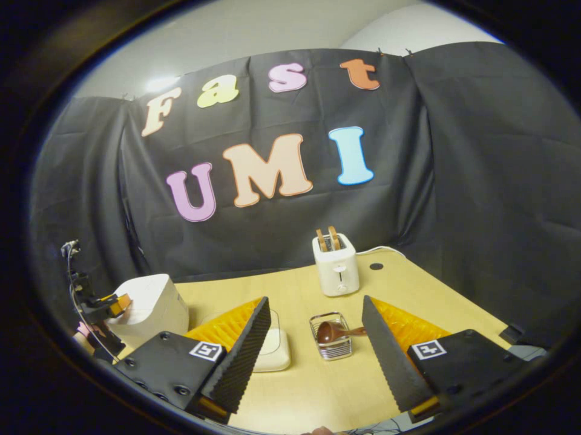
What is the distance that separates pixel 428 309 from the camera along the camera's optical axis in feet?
1.252

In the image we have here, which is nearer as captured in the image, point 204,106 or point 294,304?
point 294,304

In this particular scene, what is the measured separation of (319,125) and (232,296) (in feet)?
3.117

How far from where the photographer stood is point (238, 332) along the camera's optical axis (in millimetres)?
92

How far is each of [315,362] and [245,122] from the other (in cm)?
105.2

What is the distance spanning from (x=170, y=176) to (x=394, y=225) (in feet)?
3.912

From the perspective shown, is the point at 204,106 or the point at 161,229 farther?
the point at 161,229

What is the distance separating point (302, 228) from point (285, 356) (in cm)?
65.9

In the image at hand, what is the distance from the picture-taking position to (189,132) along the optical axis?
32.17 inches

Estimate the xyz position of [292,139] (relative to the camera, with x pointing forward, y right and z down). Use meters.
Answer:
(0.842, -0.004, -0.416)

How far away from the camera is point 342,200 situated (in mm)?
877

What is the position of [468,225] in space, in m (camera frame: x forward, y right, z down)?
(0.654, 0.864, 0.036)

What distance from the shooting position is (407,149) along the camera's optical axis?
79.4 cm

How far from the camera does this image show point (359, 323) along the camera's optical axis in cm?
42.6

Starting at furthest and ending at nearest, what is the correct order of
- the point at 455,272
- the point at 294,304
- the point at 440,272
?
the point at 440,272 → the point at 455,272 → the point at 294,304

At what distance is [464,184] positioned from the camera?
2.135 ft

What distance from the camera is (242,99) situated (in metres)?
0.786
